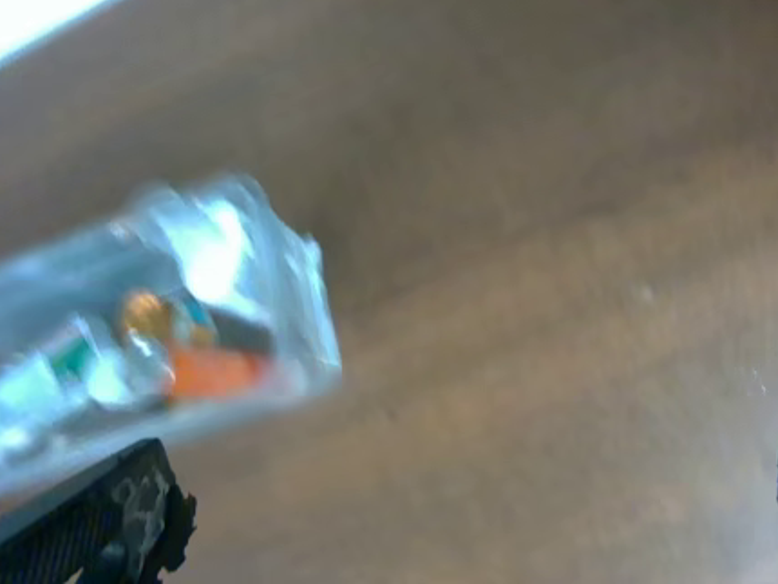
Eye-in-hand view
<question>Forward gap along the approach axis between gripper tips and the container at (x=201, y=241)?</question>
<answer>Close to 227 mm.</answer>
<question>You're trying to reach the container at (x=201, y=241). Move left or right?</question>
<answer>Left, as far as I can tell.</answer>
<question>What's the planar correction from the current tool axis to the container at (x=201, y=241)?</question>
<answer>Go 141 mm to the left and 56 mm down.</answer>
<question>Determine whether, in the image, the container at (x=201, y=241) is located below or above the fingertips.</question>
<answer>The container at (x=201, y=241) appears above the fingertips in the image.</answer>
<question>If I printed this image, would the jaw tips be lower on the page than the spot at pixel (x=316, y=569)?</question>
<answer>No.</answer>
